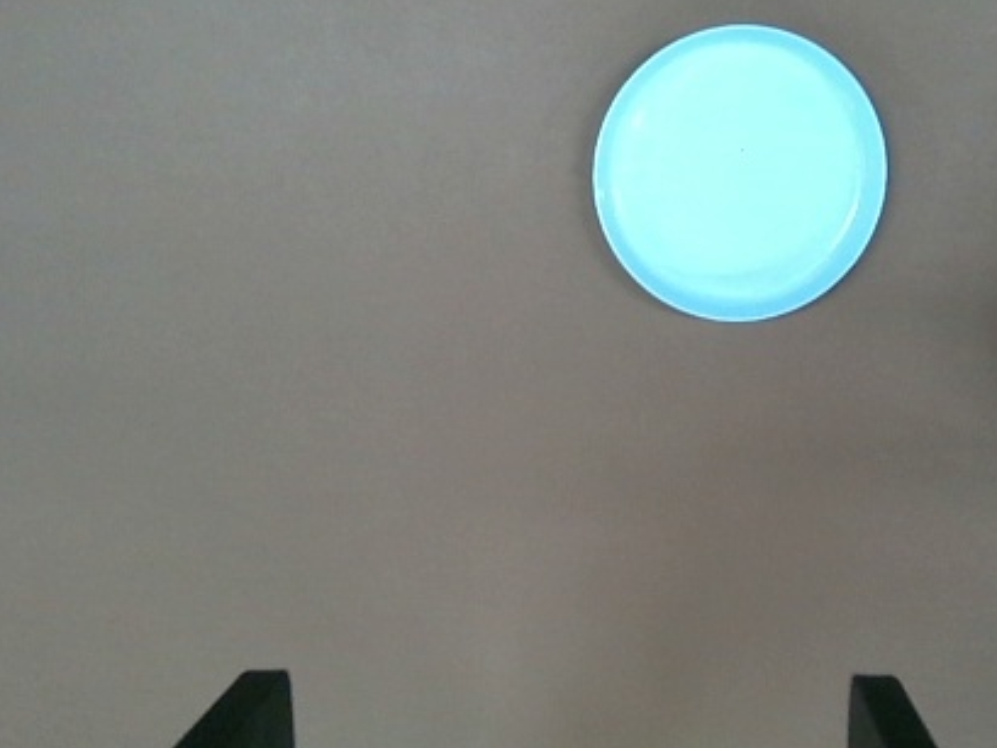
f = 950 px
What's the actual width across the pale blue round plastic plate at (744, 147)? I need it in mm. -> about 184 millimetres
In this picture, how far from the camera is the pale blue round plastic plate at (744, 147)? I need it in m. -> about 0.606 metres
